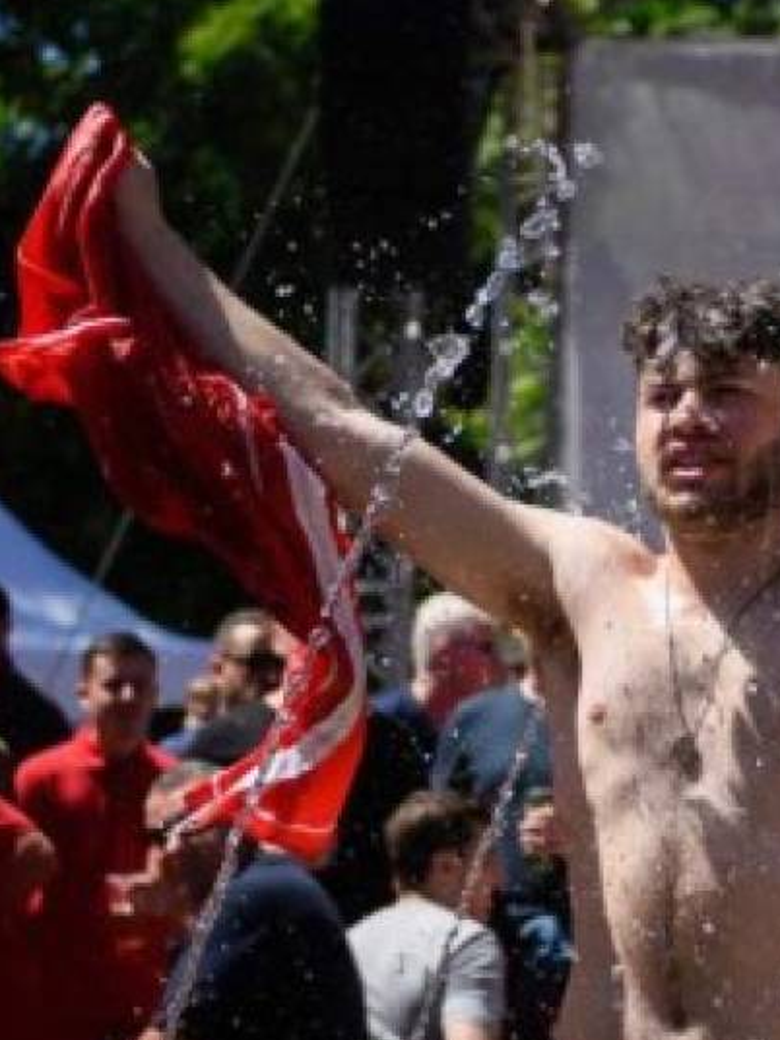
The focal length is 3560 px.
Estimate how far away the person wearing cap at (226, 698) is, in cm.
853.9
